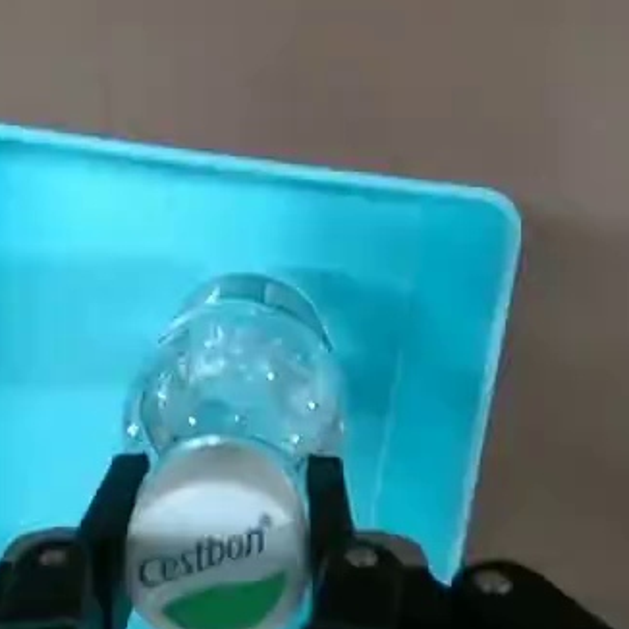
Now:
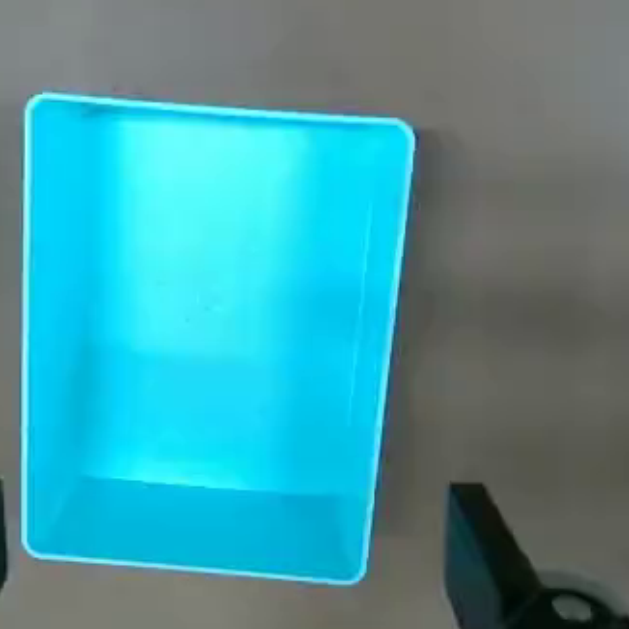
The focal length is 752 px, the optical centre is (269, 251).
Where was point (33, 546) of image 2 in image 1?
out of view
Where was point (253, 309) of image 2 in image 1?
hidden
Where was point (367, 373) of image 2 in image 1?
hidden
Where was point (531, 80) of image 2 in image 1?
out of view
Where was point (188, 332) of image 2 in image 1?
hidden
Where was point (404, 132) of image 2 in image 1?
[503, 214]
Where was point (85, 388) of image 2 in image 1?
out of view
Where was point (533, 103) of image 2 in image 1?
out of view
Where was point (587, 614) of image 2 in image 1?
on the gripper
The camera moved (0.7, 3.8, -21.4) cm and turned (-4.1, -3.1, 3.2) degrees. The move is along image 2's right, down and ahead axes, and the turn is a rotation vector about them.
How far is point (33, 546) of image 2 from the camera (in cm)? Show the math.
In image 1: out of view, so can't triangulate
Depth by eye ≈ 51.2 cm
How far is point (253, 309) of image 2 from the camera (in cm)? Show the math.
In image 1: hidden, so can't triangulate
Depth by eye ≈ 58.4 cm
